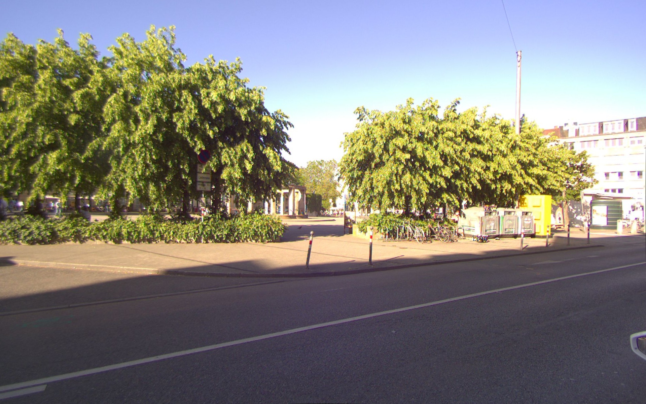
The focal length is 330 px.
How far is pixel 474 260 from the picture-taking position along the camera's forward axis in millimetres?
10737

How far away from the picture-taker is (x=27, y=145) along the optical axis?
1136 cm

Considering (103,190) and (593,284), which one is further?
(103,190)

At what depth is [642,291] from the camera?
20.3 feet

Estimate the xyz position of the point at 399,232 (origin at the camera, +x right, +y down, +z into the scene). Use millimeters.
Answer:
(3612, 1282, 16073)

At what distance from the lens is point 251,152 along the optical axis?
1305 cm

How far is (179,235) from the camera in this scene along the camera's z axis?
521 inches

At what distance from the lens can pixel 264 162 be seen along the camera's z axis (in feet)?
46.8

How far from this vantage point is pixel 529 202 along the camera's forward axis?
787 inches

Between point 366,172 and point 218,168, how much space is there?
7.04m

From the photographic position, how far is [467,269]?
340 inches

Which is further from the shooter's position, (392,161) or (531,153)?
(531,153)

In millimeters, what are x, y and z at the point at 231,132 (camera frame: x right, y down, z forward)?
(-3837, -2837, 13595)

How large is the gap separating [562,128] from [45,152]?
87.9 meters

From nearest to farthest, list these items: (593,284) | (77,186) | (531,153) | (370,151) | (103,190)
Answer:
(593,284) → (103,190) → (77,186) → (370,151) → (531,153)

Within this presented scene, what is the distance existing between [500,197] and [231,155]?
52.5ft

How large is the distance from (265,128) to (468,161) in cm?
1059

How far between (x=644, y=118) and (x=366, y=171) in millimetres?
80030

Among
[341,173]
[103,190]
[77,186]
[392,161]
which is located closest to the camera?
[103,190]

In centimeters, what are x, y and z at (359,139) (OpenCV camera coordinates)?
(168, -309, 1639)

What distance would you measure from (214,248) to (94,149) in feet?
19.6

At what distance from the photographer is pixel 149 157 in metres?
12.0

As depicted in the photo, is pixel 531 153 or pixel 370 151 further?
pixel 531 153
